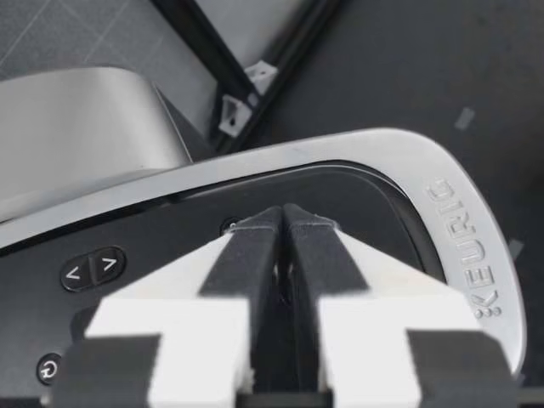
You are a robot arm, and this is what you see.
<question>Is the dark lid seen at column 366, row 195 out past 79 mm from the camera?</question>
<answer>yes</answer>
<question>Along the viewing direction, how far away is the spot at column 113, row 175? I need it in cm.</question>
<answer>17.7 cm</answer>
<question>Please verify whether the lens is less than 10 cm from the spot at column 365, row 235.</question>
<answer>no</answer>
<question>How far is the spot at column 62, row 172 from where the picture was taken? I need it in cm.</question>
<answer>17.9 cm</answer>
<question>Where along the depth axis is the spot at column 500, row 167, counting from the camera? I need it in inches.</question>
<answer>16.8 in</answer>
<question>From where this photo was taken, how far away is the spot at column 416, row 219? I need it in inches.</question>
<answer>6.1 in</answer>
